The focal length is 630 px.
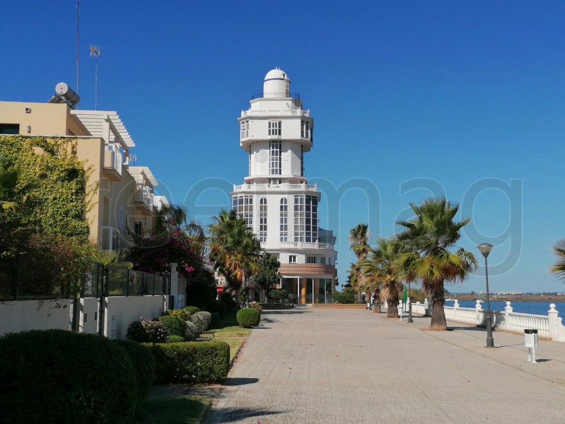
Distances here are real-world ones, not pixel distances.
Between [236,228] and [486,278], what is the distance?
30451 millimetres

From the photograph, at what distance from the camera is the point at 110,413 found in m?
6.46

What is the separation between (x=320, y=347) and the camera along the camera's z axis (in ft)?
74.3

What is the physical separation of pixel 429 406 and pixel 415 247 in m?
20.8

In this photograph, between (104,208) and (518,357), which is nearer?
(518,357)

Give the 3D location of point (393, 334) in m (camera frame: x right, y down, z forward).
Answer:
(5.38, 5.92, 30.42)

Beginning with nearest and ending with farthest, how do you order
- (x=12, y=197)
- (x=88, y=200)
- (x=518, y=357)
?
1. (x=12, y=197)
2. (x=518, y=357)
3. (x=88, y=200)

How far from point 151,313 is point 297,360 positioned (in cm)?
803

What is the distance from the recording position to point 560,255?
58.1ft

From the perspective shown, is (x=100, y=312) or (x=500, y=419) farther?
(x=100, y=312)

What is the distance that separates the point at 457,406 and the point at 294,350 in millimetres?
10740

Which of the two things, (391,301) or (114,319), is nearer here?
(114,319)

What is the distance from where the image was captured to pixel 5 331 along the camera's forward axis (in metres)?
10.1

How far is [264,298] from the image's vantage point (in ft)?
261

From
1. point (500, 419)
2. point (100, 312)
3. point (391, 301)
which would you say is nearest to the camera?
point (500, 419)

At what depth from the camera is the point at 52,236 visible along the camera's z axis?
43.8 feet

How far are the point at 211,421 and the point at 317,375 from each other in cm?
586

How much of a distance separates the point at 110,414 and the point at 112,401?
0.43ft

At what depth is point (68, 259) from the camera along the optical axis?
40.7 ft

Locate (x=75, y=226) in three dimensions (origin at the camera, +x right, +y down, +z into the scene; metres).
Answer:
(-8.10, 0.59, 24.64)

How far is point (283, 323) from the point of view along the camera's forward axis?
39.5m

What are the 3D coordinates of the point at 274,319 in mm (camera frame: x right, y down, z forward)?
(-532, 7523, 43875)

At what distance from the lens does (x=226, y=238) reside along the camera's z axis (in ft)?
170
